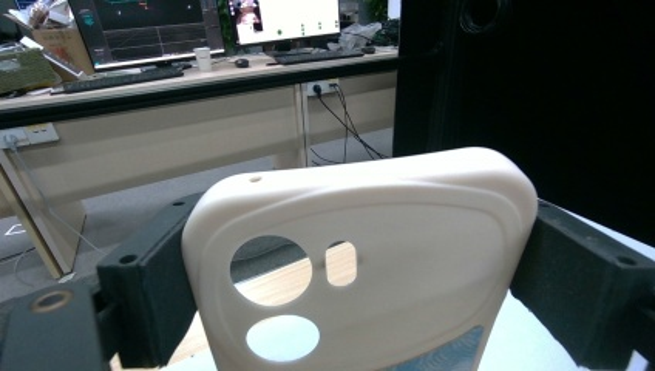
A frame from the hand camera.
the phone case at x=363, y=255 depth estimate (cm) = 7.7
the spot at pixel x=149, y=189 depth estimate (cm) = 210.2
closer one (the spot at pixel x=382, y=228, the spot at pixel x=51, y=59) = spot at pixel x=382, y=228
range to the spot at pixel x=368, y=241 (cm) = 7.6
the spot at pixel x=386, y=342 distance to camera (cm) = 8.8
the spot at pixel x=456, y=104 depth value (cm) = 138.3
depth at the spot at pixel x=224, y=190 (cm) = 7.1
